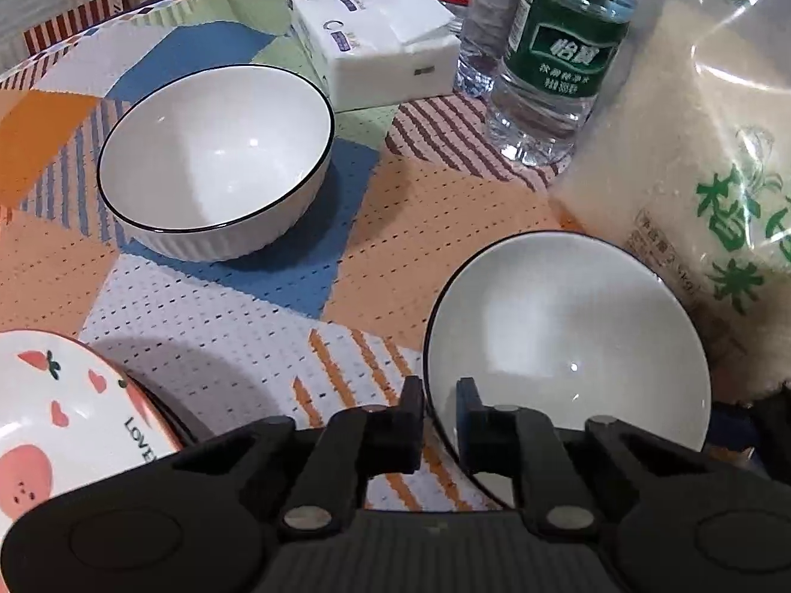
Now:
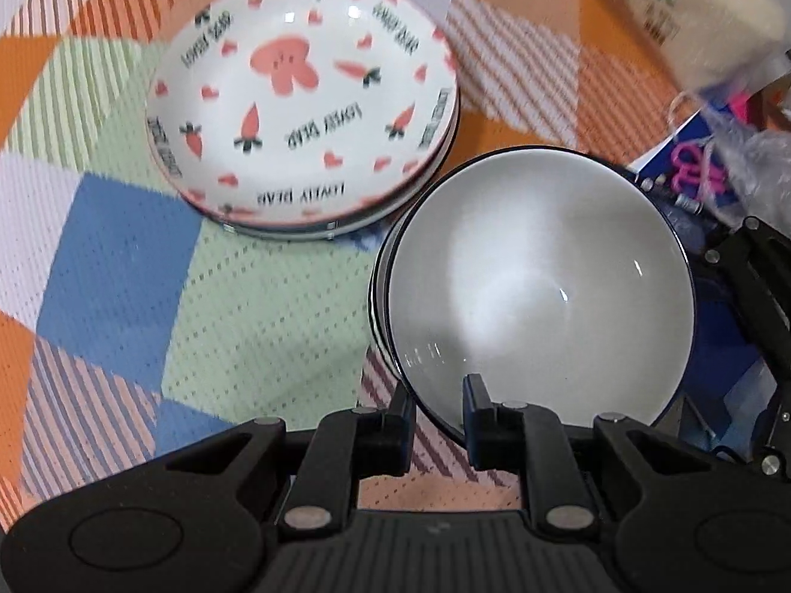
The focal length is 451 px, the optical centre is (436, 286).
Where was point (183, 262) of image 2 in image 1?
out of view
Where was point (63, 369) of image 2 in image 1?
out of view
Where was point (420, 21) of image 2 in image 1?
hidden
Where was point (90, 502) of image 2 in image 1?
on the gripper
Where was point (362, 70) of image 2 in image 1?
hidden
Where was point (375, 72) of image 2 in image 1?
hidden
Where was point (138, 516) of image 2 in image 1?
on the gripper
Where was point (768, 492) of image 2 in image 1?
on the gripper
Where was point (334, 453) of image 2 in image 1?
on the gripper
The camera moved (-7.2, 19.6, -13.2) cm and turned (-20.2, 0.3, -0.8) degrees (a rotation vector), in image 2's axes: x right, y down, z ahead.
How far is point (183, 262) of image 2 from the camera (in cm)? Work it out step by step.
Match in image 1: out of view, so can't triangulate
Depth ~ 25.5 cm
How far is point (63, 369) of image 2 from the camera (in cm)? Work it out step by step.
Match in image 1: out of view, so can't triangulate
Depth ~ 22.2 cm
